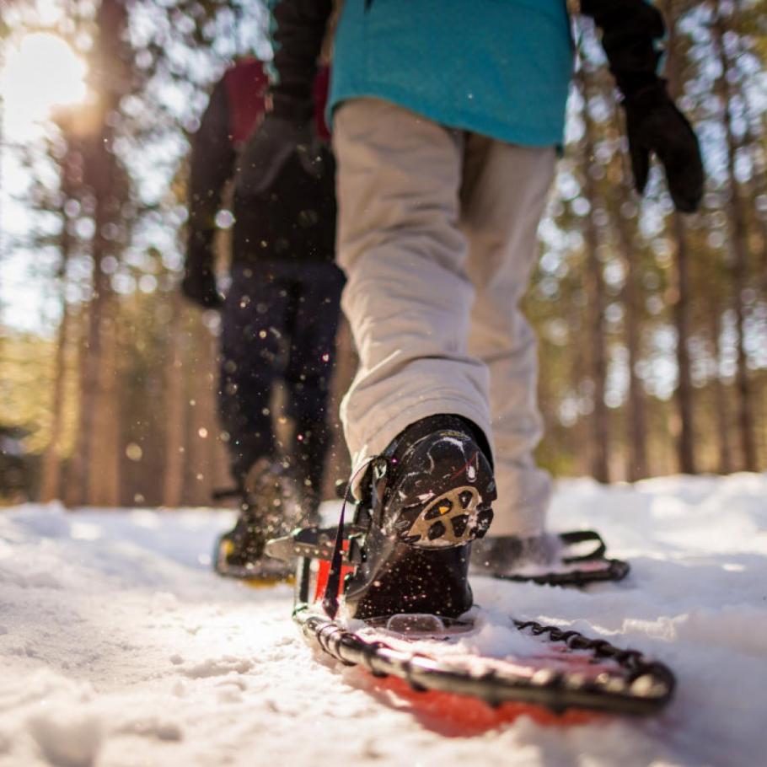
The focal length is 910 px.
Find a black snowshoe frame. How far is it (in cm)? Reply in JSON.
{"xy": [483, 676], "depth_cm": 86.3}
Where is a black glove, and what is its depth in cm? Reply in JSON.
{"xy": [665, 143], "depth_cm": 143.4}
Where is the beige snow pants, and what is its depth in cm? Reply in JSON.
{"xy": [441, 287], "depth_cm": 122.4}
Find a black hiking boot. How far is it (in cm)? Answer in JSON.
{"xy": [421, 522], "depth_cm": 105.1}
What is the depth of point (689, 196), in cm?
150.0
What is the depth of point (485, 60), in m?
1.326
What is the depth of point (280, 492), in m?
1.713
